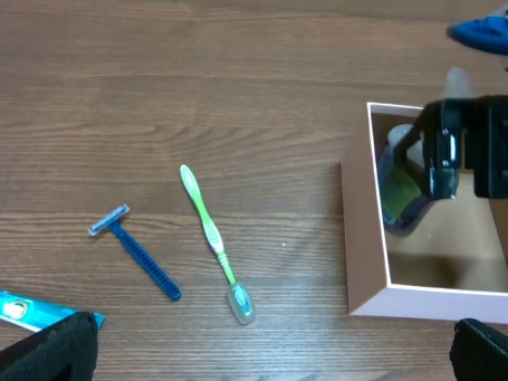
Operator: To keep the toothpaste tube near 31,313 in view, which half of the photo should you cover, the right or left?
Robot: right
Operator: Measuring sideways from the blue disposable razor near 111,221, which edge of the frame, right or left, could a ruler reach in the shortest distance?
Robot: left
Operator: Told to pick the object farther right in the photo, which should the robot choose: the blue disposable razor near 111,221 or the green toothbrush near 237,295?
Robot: the green toothbrush
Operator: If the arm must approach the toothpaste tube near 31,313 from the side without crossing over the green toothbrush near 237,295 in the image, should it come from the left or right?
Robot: left
